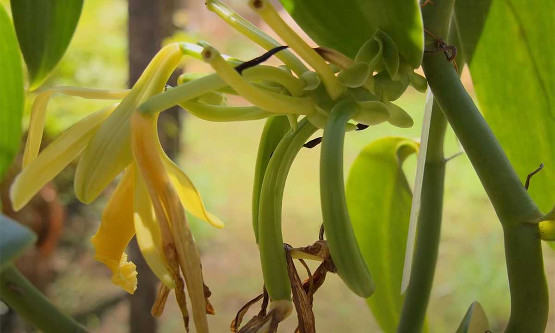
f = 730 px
Q: how far is the curved seed pod near column 338, row 204 from the pale yellow petal near column 119, row 130 in real life
Reply in plain English.
A: The direct distance between the pale yellow petal near column 119, row 130 and the curved seed pod near column 338, row 204 works out to 7.2 centimeters.
Q: Depth comparison between the curved seed pod near column 338, row 204 and the surface at column 2, row 75: which is farther? Reply in plain English.
A: Looking at the curved seed pod near column 338, row 204 and the surface at column 2, row 75, the one further back is the surface at column 2, row 75.
Q: What is the distance between the camera and the pale yellow petal near column 119, row 130? Reply in plain English.
A: The z-distance from the camera to the pale yellow petal near column 119, row 130 is 22.5 centimeters.
Q: I want to know how far the surface at column 340, row 257 is from the camera. Reply in plain English.
A: From the viewpoint of this photo, the surface at column 340, row 257 is 20.8 centimeters away.
Q: Tell me the distance from the camera to the surface at column 362, row 65. Reply in plain English.
A: The surface at column 362, row 65 appears at a camera distance of 22.8 centimeters.
Q: What distance is the surface at column 45, row 45 from the camera at? Reply in plain English.
A: Looking through the camera, the surface at column 45, row 45 is about 27.0 centimeters away.
Q: Checking: how far is the surface at column 340, row 257 from the surface at column 362, row 65? Reply in plain English.
A: Going straight from the surface at column 340, row 257 to the surface at column 362, row 65 covers 6.2 centimeters.
Q: What's the as-the-crow-flies distance from the surface at column 2, row 75 to the surface at column 45, row 45? Reply in plain English.
A: The distance separating the surface at column 2, row 75 and the surface at column 45, row 45 is roughly 3.9 centimeters.
